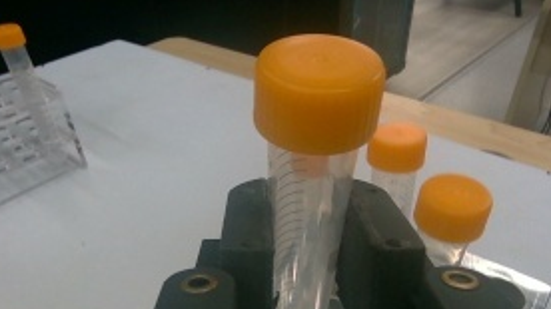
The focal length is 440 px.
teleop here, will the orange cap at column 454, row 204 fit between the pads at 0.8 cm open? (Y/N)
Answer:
N.
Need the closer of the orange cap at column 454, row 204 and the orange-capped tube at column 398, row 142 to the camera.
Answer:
orange cap
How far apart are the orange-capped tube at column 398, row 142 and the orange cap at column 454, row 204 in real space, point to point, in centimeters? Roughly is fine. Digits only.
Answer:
4
